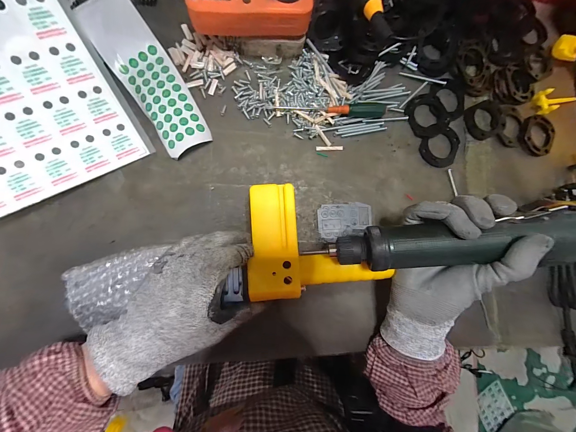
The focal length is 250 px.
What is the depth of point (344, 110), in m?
0.296
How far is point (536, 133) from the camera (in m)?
0.347
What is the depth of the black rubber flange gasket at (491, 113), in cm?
34.3
